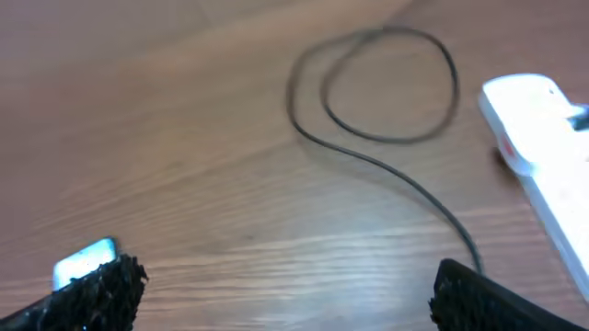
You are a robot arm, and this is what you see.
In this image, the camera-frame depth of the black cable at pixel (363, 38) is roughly 40.6 cm.
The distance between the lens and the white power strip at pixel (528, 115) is 26.7 cm.
